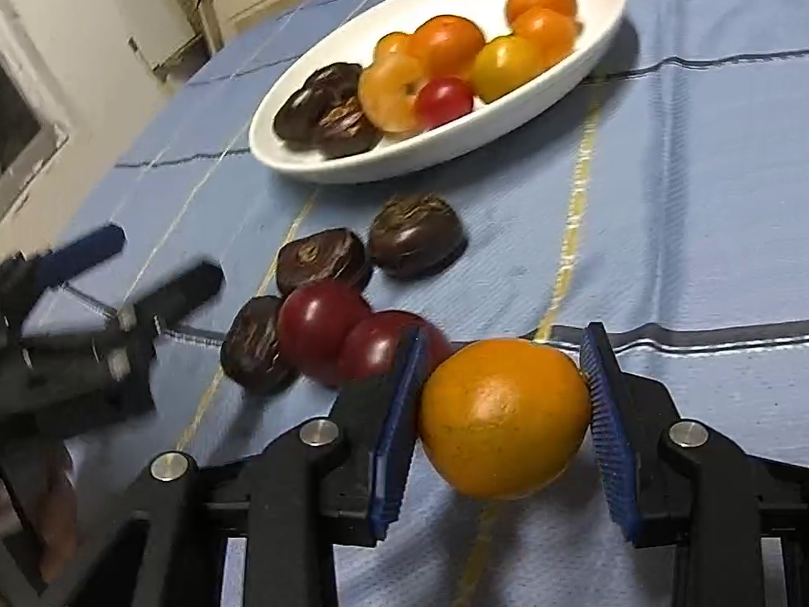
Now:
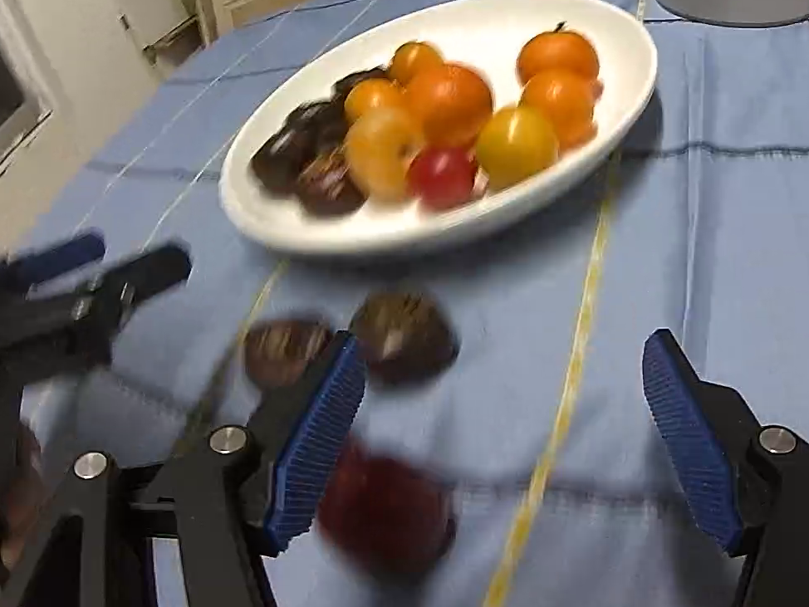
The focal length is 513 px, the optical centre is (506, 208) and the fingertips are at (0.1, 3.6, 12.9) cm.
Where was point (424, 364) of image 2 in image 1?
[439, 255]
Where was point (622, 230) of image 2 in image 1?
[607, 131]
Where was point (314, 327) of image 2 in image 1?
[341, 233]
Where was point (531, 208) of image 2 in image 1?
[524, 117]
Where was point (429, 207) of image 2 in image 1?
[435, 126]
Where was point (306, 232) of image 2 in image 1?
[330, 162]
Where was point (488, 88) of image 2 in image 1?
[481, 31]
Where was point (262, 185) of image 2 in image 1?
[287, 137]
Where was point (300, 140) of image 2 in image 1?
[318, 96]
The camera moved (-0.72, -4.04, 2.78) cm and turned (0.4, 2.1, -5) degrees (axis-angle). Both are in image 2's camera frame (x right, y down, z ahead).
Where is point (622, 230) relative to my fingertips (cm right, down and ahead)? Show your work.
Match in image 1: (607, 131)
Lens distortion: small
With the camera's turn undone = (607, 131) rotated by (-0.4, -2.1, 5) degrees = (594, 143)
Shift in y = 143 - 230 = -87 px
Pixels from centre = 143 - 208 = -65 px
Depth = (focal length * move down - pixels from centre * move ahead) / shift = (513 * (-4.04) - (-65) * 2.78) / (-87) = (-2072.52 - (-180.7)) / (-87) = -1891.82 / (-87) = 21.7 cm
Right of the camera = (x - centre x) * depth / focal length = (622 - 506) * 21.7 / 513 = 4.9 cm
Down from the camera = (y - centre y) * depth / focal length = (230 - 208) * 21.7 / 513 = 0.9 cm
From the fingertips = (right, down, depth) - fingertips = (4.9, 0.9, 21.7) - (0.1, 3.6, 12.9) = (4.8, -2.7, 8.8) cm
Would the fingertips close on that exact spot? no
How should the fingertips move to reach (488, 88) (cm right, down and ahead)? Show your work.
Match in image 1: (481, 31)
Lens distortion: too large to triangulate
Depth by eye ≈ 26.0 cm
Right of the camera = (x - centre x) * depth / focal length = (488 - 506) * 26.0 / 513 = -0.9 cm
Down from the camera = (y - centre y) * depth / focal length = (88 - 208) * 26.0 / 513 = -6.1 cm
From the fingertips = (right, down, depth) - fingertips = (-0.9, -6.1, 26.0) - (0.1, 3.6, 12.9) = (-1.0, -9.7, 13.1) cm
Would the fingertips close on that exact spot? no
